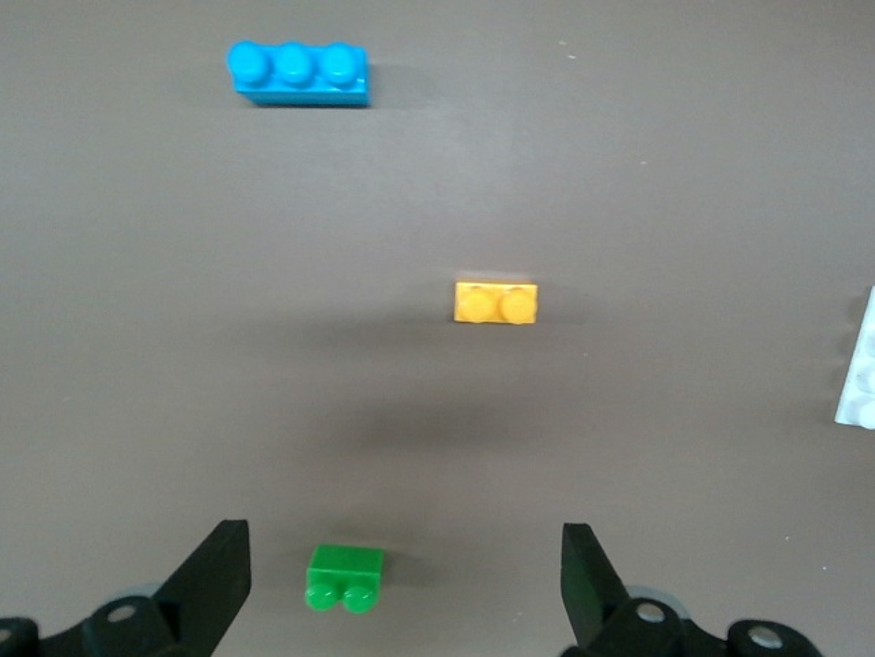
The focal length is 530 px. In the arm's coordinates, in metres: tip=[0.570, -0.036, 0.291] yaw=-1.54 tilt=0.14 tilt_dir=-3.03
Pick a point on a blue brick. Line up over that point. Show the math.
Blue brick: pixel (287, 74)
Where the gripper would land: (425, 329)
Offset right in the picture ≈ -0.092 m
Offset up in the picture ≈ 0.195 m
Picture right, in the arm's axes = (cos(yaw), sin(yaw)) = (cos(-1.54), sin(-1.54)) = (0.031, -1.000)
Picture up, in the arm's axes = (-sin(yaw), cos(yaw)) = (1.000, 0.031)
Move = offset right × picture right + offset up × picture up = -0.092 × (0.031, -1.000) + 0.195 × (1.000, 0.031) = (0.192, 0.098) m
Goal = tip + move = (0.570, -0.036) + (0.192, 0.098) = (0.762, 0.062) m
Distance to move = √(0.192² + 0.098²) = 0.216 m
Already lined up (within 0.02 m)? 0.216 ≥ 0.02, so no
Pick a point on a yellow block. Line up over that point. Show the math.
Yellow block: pixel (494, 301)
Where the gripper would land: (425, 329)
Offset right in the picture ≈ 0.055 m
Offset up in the picture ≈ 0.029 m
Picture right, in the arm's axes = (cos(yaw), sin(yaw)) = (cos(-1.54), sin(-1.54)) = (0.031, -1.000)
Picture up, in the arm's axes = (-sin(yaw), cos(yaw)) = (1.000, 0.031)
Move = offset right × picture right + offset up × picture up = 0.055 × (0.031, -1.000) + 0.029 × (1.000, 0.031) = (0.031, -0.054) m
Goal = tip + move = (0.570, -0.036) + (0.031, -0.054) = (0.601, -0.090) m
Distance to move = √(0.031² + (-0.054)²) = 0.062 m
Already lined up (within 0.02 m)? 0.062 ≥ 0.02, so no
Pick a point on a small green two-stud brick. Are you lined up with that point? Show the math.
Small green two-stud brick: pixel (345, 574)
Where the gripper would land: (425, 329)
Offset right in the picture ≈ -0.074 m
Offset up in the picture ≈ -0.208 m
Picture right, in the arm's axes = (cos(yaw), sin(yaw)) = (cos(-1.54), sin(-1.54)) = (0.031, -1.000)
Picture up, in the arm's axes = (-sin(yaw), cos(yaw)) = (1.000, 0.031)
Move = offset right × picture right + offset up × picture up = -0.074 × (0.031, -1.000) + (-0.208) × (1.000, 0.031) = (-0.210, 0.068) m
Goal = tip + move = (0.570, -0.036) + (-0.210, 0.068) = (0.360, 0.032) m
Distance to move = √((-0.210)² + 0.068²) = 0.221 m
Lined up (within 0.02 m)? 0.221 ≥ 0.02, so no
